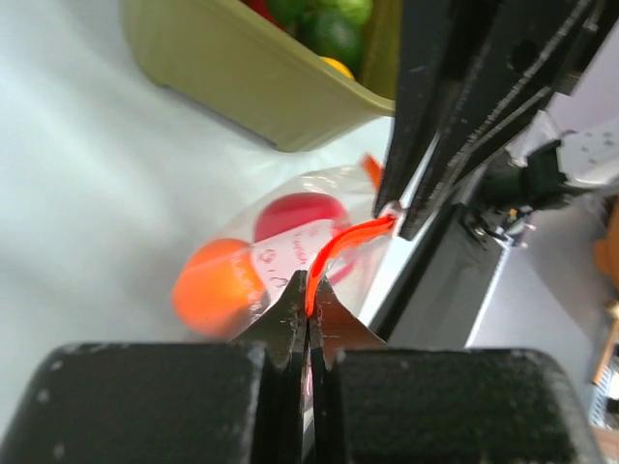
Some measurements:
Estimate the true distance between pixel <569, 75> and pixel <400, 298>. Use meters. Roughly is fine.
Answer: 0.37 m.
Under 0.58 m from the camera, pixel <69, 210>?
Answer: Yes.
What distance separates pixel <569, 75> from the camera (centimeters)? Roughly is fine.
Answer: 15 cm.
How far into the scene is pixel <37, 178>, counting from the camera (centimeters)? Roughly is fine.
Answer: 30 cm.
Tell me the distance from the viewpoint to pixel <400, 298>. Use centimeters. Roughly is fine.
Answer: 49 cm.
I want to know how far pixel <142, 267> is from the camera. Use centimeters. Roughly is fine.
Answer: 33 cm.
